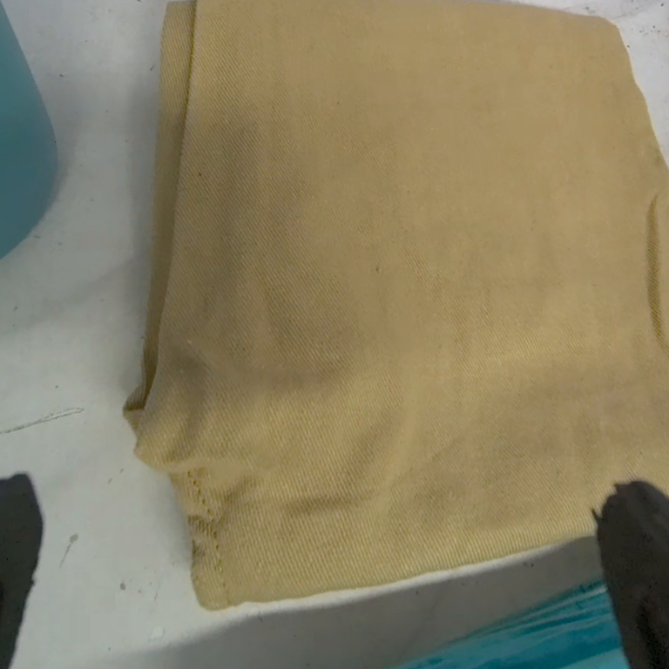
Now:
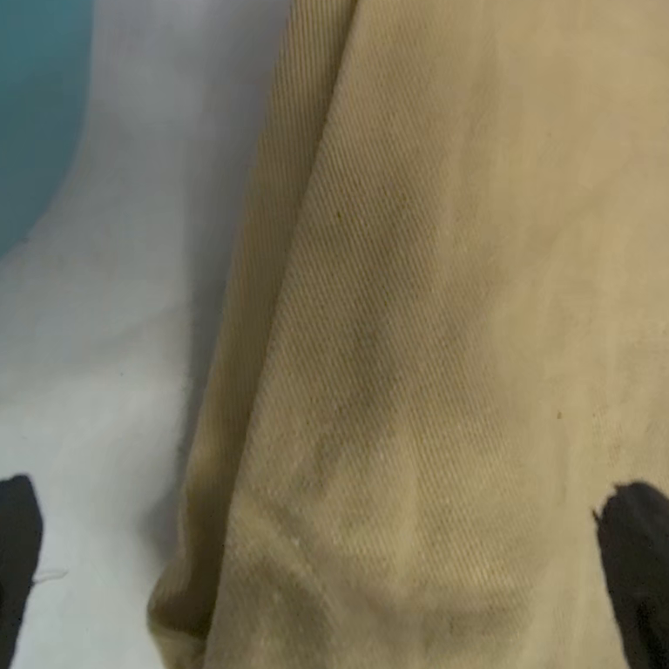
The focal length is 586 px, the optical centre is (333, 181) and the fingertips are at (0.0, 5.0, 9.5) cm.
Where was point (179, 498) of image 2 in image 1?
[139, 358]
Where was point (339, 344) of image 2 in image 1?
[210, 243]
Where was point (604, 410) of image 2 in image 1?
[420, 265]
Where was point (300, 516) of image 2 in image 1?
[196, 331]
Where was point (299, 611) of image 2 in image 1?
[192, 372]
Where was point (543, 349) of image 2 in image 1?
[355, 229]
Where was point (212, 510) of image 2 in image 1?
[153, 350]
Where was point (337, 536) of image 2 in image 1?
[218, 338]
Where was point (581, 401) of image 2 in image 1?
[397, 260]
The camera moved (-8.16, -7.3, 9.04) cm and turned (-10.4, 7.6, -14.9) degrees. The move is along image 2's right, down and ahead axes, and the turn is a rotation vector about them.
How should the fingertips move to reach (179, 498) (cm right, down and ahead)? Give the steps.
In image 1: (139, 358)
Lens distortion: small
Corrected for the turn = (139, 358) rotated by (10.4, -7.6, 14.9) degrees = (29, 188)
Disparity in y = 188 - 498 = -310 px
Pixels from centre = 188 - 181 = 7 px
Depth = (focal length × move down - pixels from centre × move ahead) / disparity = (586 × (-7.3) - 7 × 9.04) / (-310) = (-4277.8 - 63.28) / (-310) = -4341.08 / (-310) = 14.0 cm
Right of the camera ≈ -3.7 cm
Down from the camera ≈ 7.1 cm
Offset = (right, down, depth) - fingertips = (-3.7, 7.1, 14.0) - (0.0, 5.0, 9.5) = (-3.7, 2.1, 4.5) cm
If I closed now, would that point be between the fingertips? no
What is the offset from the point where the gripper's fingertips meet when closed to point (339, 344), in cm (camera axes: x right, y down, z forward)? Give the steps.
In image 1: (210, 243)
Lens distortion: small
Corrected for the turn = (210, 243) rotated by (10.4, -7.6, 14.9) degrees = (128, 92)
Disparity in y = 92 - 344 = -252 px
Pixels from centre = 92 - 181 = -89 px
Depth = (focal length × move down - pixels from centre × move ahead) / disparity = (586 × (-7.3) - (-89) × 9.04) / (-252) = (-4277.8 - (-804.56)) / (-252) = -3473.24 / (-252) = 13.8 cm
Right of the camera ≈ 0.1 cm
Down from the camera ≈ 3.6 cm
Offset = (right, down, depth) - fingertips = (0.1, 3.6, 13.8) - (0.0, 5.0, 9.5) = (0.1, -1.4, 4.3) cm
If I closed now, would that point be between the fingertips? no
